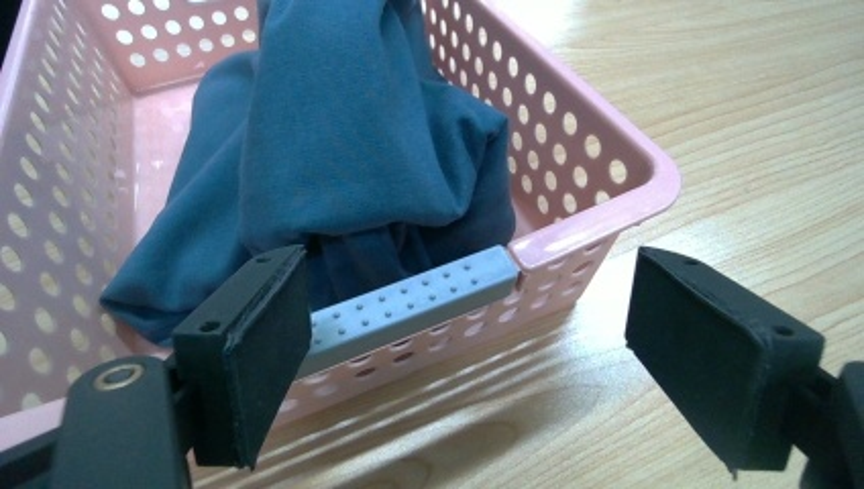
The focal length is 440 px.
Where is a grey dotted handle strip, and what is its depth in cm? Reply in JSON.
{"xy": [392, 312], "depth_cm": 11.1}
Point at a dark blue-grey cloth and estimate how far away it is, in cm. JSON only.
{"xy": [343, 159], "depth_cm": 12.7}
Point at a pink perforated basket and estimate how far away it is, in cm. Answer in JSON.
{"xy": [109, 58], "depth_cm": 28.8}
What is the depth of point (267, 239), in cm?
13.1
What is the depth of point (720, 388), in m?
0.070
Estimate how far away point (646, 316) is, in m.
0.089
